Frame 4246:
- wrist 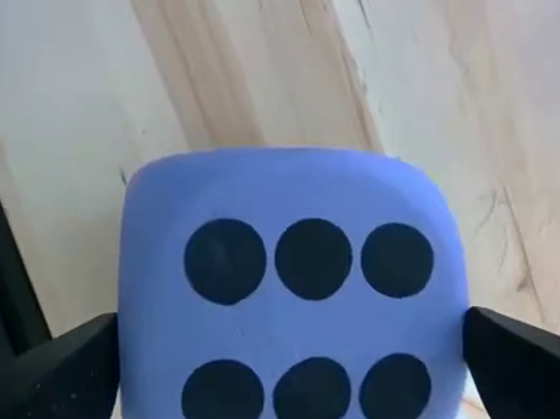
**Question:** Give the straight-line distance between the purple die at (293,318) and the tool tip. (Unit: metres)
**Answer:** 0.013

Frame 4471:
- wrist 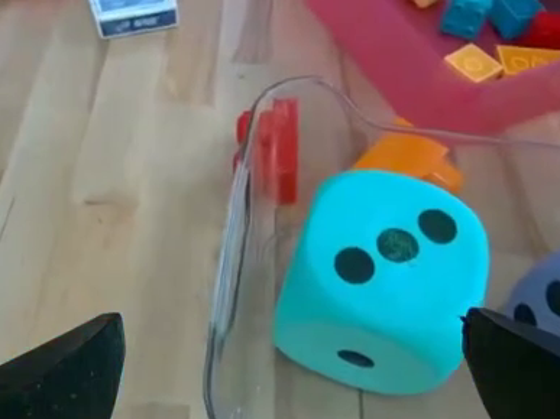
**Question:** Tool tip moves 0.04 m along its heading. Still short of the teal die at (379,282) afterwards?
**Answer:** Yes

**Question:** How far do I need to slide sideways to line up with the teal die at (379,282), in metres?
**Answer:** right by 0.036

